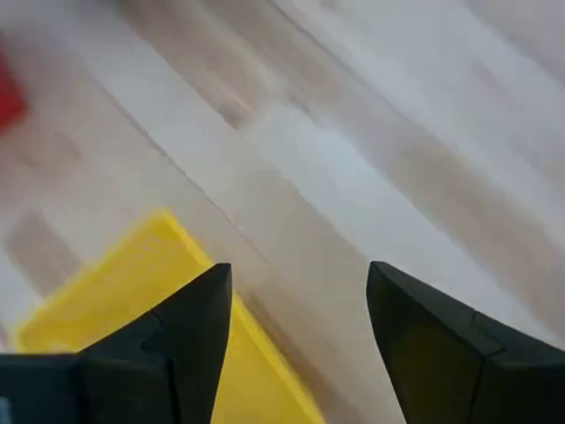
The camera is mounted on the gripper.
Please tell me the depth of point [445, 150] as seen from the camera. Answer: 0.233 m
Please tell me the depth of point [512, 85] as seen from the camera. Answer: 0.230 m
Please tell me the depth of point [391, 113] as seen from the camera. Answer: 0.240 m
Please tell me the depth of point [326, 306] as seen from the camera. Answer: 0.235 m
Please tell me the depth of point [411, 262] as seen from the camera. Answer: 0.230 m
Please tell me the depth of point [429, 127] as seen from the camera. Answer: 0.235 m
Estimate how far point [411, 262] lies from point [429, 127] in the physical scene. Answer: 0.081 m
